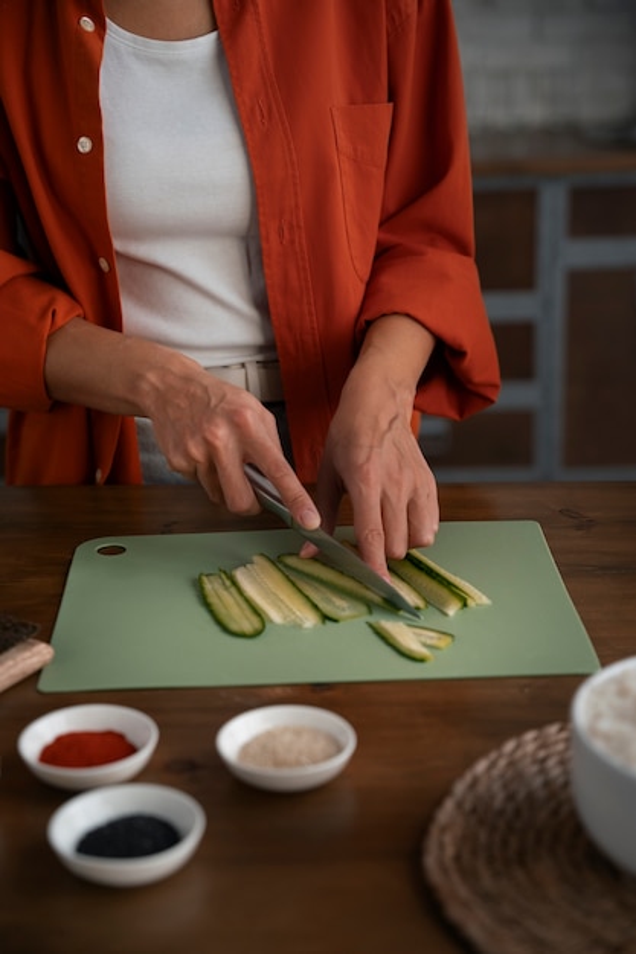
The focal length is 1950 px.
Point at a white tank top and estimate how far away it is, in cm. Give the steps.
Position in the image: (183, 198)
Endpoints: (150, 40), (214, 363)
Size in the image = sqrt((214 - 150)**2 + (363 - 40)**2) = 329 px
Actual size ~ 28.9 cm
Depth = focal length * actual size / size in the image = 1950 * 28.9 / 329 = 171.3 cm
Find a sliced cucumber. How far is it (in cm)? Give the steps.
Position in the image: (333, 578)
Endpoints: (281, 553), (392, 607)
Size in the image = sqrt((392 - 281)**2 + (607 - 553)**2) = 123 px
Actual size ~ 9.2 cm
Depth = focal length * actual size / size in the image = 1950 * 9.2 / 123 = 145.9 cm
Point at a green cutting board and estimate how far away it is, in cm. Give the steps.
Position in the image: (189, 645)
Endpoints: (57, 622), (574, 613)
Size in the image = sqrt((574 - 57)**2 + (622 - 613)**2) = 517 px
Actual size ~ 36.8 cm
Depth = focal length * actual size / size in the image = 1950 * 36.8 / 517 = 138.8 cm
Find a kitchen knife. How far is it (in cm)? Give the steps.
Position in the image: (327, 544)
Endpoints: (246, 474), (418, 617)
Size in the image = sqrt((418 - 246)**2 + (617 - 474)**2) = 224 px
Actual size ~ 16.7 cm
Depth = focal length * actual size / size in the image = 1950 * 16.7 / 224 = 145.4 cm
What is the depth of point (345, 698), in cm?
128.4
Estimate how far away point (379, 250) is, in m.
1.789
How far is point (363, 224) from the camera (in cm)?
175.4
